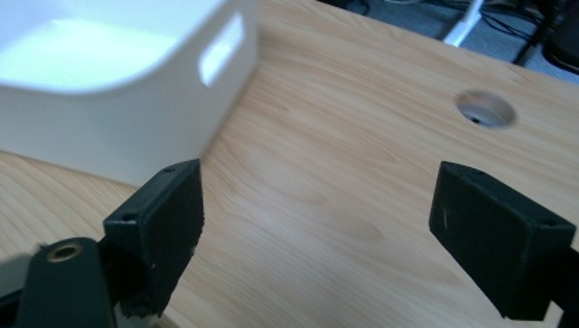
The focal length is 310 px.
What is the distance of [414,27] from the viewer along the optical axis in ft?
4.974

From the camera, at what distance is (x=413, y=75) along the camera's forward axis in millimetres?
297

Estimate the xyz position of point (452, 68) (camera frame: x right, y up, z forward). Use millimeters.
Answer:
(162, 95, 305)

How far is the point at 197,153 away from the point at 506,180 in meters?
0.221

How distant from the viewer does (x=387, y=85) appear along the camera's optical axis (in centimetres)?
28.7

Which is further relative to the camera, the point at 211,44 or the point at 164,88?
the point at 211,44

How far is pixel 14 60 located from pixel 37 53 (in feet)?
0.068

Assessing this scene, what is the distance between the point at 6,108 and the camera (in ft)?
0.574

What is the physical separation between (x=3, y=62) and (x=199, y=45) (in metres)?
0.263

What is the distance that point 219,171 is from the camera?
222 millimetres

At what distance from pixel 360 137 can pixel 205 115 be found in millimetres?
119

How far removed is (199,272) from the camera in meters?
0.177

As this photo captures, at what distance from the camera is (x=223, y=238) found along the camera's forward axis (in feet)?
0.624

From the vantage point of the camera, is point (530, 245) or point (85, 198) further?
point (85, 198)

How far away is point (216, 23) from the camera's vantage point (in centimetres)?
19.3

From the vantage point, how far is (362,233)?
0.192m

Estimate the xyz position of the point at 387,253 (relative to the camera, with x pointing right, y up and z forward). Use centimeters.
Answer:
(5.9, -5.4, 18.4)

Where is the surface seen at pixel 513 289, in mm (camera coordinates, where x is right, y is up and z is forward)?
(49, -27, 67)

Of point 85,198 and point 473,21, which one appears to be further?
point 473,21

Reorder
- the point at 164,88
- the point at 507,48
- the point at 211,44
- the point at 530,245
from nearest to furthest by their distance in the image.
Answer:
the point at 530,245
the point at 164,88
the point at 211,44
the point at 507,48

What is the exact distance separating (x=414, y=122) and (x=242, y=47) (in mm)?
152

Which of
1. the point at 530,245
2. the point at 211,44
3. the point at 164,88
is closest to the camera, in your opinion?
the point at 530,245

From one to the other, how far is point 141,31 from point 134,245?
339mm
